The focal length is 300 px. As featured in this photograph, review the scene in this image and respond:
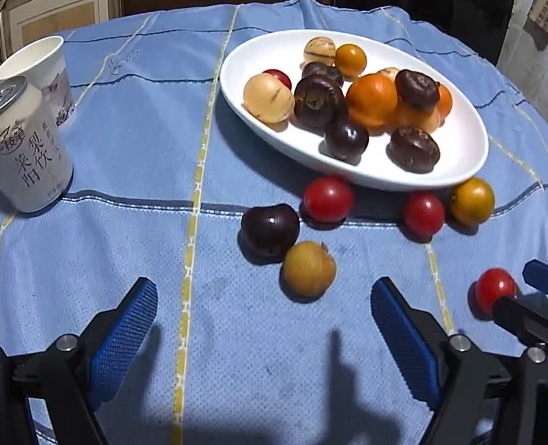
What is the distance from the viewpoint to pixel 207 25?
1.263 feet

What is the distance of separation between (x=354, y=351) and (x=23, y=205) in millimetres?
241

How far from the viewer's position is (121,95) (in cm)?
25.9

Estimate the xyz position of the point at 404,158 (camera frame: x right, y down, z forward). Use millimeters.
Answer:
(100, -48, 211)

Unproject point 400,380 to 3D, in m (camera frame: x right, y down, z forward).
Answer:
(0.069, 0.088, 0.138)

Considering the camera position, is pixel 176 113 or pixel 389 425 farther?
pixel 176 113

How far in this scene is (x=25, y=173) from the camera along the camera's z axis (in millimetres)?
147

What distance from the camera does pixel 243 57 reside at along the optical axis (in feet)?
0.850

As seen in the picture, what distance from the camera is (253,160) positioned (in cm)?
21.8

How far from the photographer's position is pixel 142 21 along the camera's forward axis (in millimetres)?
398

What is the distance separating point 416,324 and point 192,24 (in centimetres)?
48.8

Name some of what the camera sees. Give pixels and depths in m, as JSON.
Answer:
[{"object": "blue-clothed bench", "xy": [151, 155], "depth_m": 0.215}, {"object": "tan fruit", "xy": [307, 269], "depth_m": 0.149}]

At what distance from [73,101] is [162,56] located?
13.8 cm

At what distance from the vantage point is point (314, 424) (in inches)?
4.93

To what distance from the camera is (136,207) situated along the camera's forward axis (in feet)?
0.615

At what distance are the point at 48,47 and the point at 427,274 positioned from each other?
36.1cm

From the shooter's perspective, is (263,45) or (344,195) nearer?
(344,195)

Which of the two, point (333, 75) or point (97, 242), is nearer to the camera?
point (97, 242)
